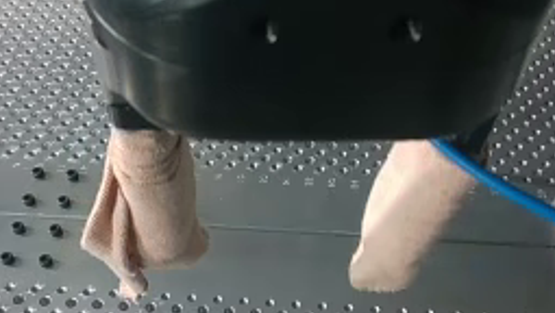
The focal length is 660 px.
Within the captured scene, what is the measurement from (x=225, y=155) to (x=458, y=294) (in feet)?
0.762

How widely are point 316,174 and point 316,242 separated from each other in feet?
0.241

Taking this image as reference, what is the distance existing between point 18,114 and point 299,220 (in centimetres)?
28.9

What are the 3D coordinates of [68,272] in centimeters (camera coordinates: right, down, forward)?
(-16.3, 9.1, 50.5)

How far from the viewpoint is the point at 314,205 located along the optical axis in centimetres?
56.2

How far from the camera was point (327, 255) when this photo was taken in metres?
0.527

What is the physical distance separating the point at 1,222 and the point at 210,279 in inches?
7.18

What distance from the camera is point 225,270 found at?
1.683ft

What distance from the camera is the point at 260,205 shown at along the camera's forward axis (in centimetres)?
55.9

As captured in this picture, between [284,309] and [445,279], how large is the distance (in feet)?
0.425

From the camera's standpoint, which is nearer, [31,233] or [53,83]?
[31,233]

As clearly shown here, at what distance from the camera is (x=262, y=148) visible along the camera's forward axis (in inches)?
23.81

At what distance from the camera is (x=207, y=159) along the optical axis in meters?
0.593

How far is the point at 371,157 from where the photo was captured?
1.975 feet

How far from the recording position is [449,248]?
53.8 centimetres

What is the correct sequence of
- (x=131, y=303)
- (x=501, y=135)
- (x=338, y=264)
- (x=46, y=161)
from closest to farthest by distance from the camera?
1. (x=131, y=303)
2. (x=338, y=264)
3. (x=46, y=161)
4. (x=501, y=135)

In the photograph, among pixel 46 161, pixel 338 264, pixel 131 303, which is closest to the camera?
pixel 131 303

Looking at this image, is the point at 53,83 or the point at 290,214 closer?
the point at 290,214

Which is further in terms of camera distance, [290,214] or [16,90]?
[16,90]

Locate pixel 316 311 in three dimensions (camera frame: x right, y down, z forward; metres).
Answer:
(0.030, 0.117, 0.492)

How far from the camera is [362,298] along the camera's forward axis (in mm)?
500

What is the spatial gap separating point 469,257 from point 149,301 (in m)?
0.255

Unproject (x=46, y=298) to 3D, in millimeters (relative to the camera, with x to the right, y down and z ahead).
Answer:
(-175, 108, 488)
